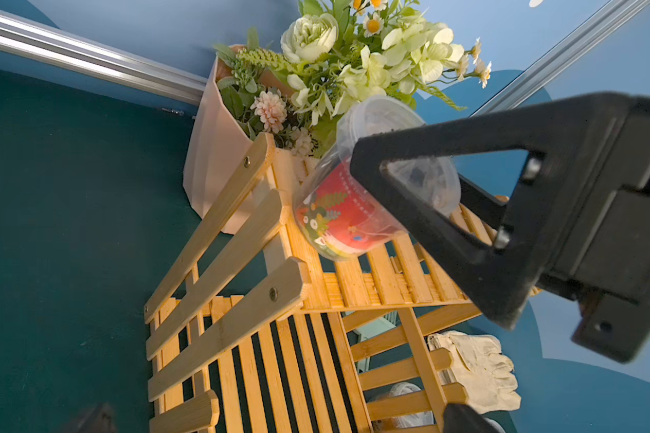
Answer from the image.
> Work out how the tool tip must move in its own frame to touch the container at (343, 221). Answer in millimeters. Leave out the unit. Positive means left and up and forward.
[-33, +8, +88]
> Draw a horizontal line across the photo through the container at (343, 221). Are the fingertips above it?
no
